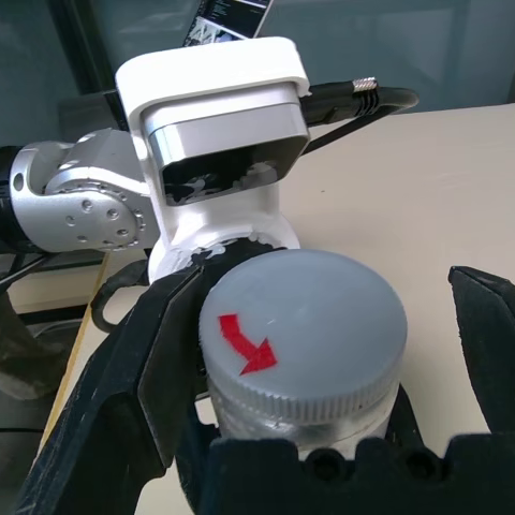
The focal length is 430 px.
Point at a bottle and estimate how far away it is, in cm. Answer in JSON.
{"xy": [277, 397], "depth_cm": 8.8}
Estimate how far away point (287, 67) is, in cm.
12.9
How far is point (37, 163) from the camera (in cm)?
18.6
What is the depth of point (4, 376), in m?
0.873
